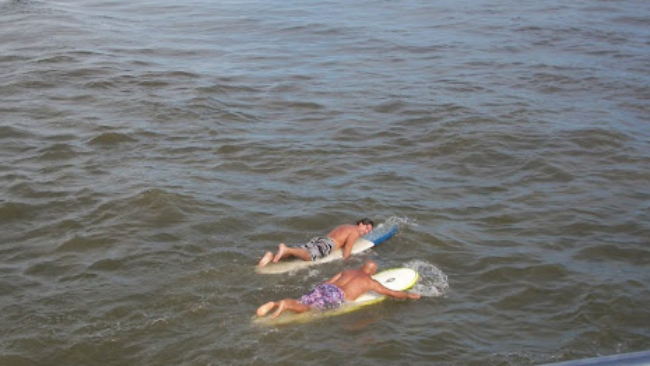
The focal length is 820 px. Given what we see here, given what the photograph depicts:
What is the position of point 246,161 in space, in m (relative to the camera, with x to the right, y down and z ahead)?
(-0.96, -0.26, 10.00)

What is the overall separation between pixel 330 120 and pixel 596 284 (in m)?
4.72

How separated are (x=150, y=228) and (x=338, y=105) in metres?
4.48

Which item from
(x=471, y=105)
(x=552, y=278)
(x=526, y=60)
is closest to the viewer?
(x=552, y=278)

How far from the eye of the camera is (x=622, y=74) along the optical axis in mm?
13640

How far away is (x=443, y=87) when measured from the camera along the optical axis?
42.2 ft

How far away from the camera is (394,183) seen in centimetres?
954

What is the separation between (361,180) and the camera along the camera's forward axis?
9556 mm

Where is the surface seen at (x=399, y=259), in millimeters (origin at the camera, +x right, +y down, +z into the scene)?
(706, 734, 8040)

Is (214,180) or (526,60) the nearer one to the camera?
(214,180)

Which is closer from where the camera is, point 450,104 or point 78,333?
point 78,333

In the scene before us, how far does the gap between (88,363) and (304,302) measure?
1.87 meters

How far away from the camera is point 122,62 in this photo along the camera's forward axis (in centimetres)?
1356

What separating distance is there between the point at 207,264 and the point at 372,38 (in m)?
9.07

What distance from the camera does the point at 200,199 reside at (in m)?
8.91

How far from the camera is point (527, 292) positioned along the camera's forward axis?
7506 millimetres

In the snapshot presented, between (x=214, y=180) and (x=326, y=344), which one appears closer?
(x=326, y=344)

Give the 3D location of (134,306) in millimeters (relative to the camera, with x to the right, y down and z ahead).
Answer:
(-1621, 1057, 6914)

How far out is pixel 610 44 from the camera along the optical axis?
1552 cm

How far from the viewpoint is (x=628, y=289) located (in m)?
7.55

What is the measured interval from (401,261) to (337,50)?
7543 mm

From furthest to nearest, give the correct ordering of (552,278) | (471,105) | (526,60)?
(526,60) > (471,105) > (552,278)

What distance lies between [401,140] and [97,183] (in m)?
3.96
